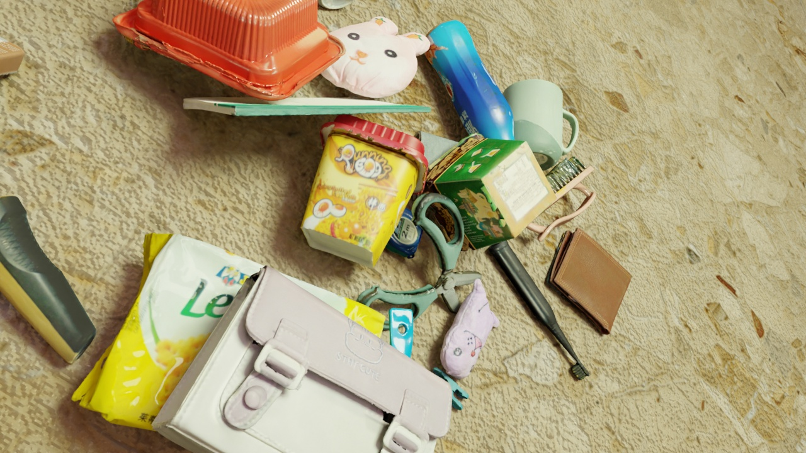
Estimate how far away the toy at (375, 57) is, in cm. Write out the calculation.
Edge pixels: (330, 33), (416, 73)
True size ≈ 11.6 cm
Size in pixels = √((416 − 330)² + (73 − 33)²) = 95 px
Focal length ≈ 580 px
Distance = focal length × true size ÷ size in pixels = 580 × 11.6 ÷ 95 = 70.8 cm
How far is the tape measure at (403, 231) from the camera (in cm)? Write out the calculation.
Edge pixels: (409, 209), (388, 250)
True size ≈ 5.4 cm
Size in pixels = √((409 − 388)² + (250 − 209)²) = 46 px
Distance = focal length × true size ÷ size in pixels = 580 × 5.4 ÷ 46 = 68.1 cm
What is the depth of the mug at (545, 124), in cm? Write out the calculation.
Edge pixels: (514, 83), (557, 162)
True size ≈ 12.6 cm
Size in pixels = √((557 − 514)² + (162 − 83)²) = 90 px
Distance = focal length × true size ÷ size in pixels = 580 × 12.6 ÷ 90 = 81.2 cm
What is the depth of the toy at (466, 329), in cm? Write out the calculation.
Edge pixels: (480, 279), (456, 378)
True size ≈ 11.8 cm
Size in pixels = √((480 − 456)² + (378 − 279)²) = 102 px
Distance = focal length × true size ÷ size in pixels = 580 × 11.8 ÷ 102 = 67.1 cm
